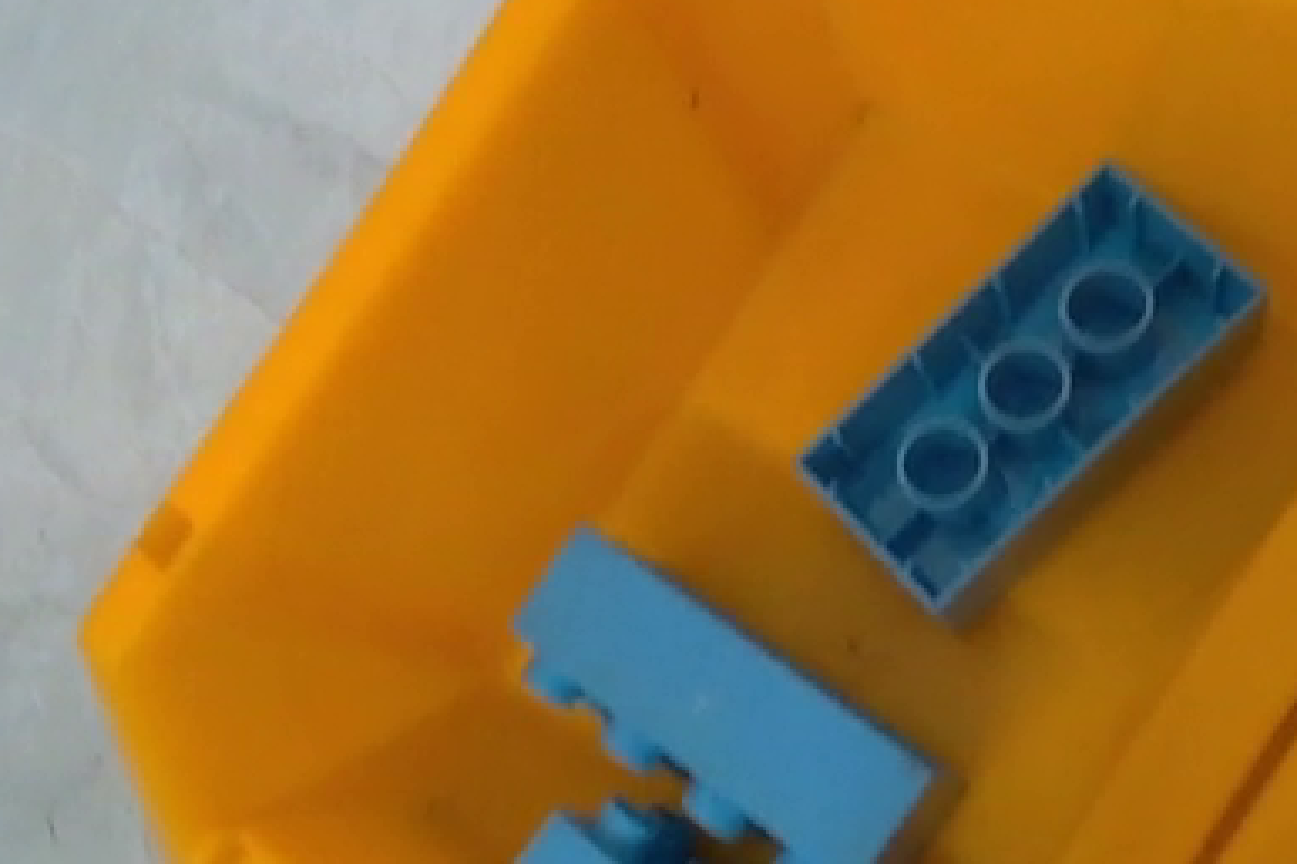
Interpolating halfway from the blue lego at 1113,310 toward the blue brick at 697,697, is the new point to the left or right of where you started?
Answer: left
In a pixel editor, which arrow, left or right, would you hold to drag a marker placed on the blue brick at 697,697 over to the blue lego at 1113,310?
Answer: right
